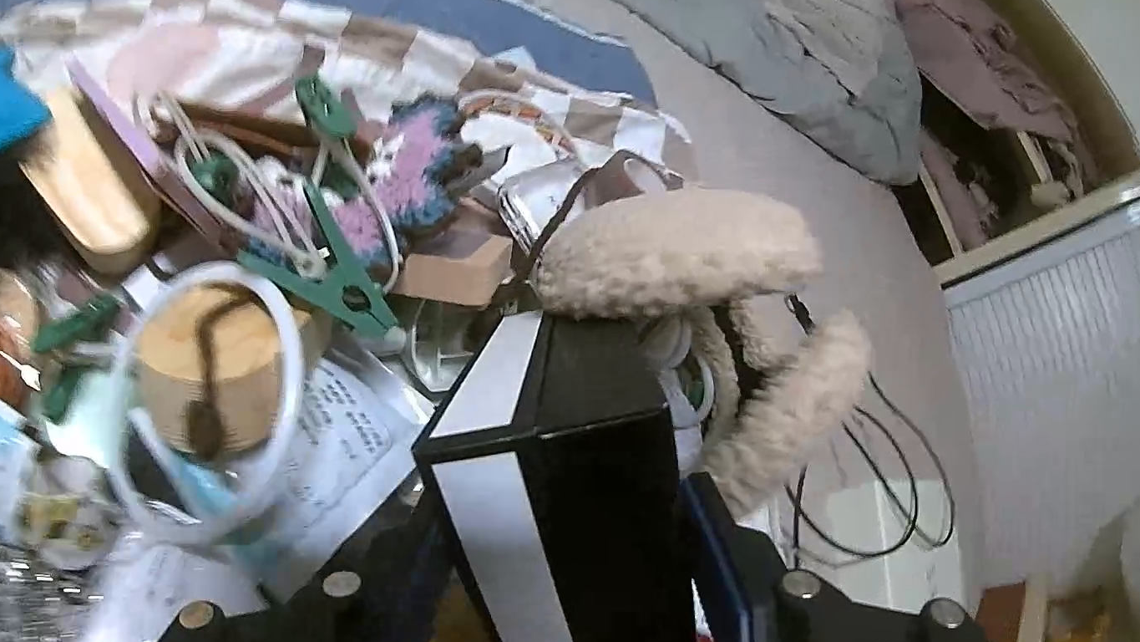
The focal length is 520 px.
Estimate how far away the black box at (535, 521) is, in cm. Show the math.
Actual size ≈ 4.0 cm
Endpoints: (451, 532), (676, 503)
Apparent size = sqrt((676 - 451)^2 + (532 - 503)^2) = 227 px
Depth = focal length * actual size / apparent size = 520 * 4.0 / 227 = 9.2 cm
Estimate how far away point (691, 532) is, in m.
0.094
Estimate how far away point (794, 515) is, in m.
0.342
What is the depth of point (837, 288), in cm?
51.9
